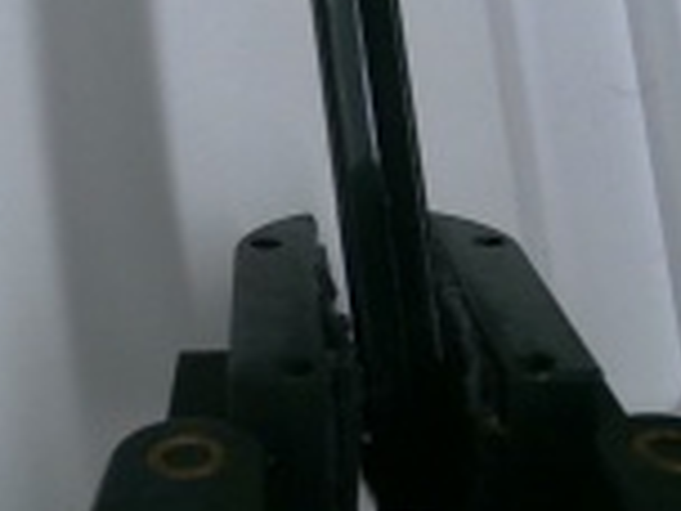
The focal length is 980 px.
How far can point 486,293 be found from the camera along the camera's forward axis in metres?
0.091

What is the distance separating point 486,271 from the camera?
9.6 centimetres

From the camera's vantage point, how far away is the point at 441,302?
3.75 inches

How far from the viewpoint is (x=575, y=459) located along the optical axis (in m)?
0.078

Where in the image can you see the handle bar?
[351,29]

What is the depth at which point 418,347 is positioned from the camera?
0.307 ft

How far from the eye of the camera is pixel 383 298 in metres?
0.094

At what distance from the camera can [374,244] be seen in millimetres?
95
